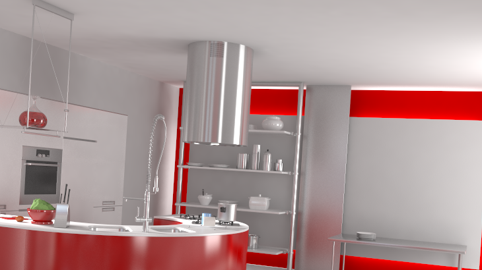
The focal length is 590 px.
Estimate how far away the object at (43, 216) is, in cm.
461.4
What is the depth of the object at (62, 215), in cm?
447.2
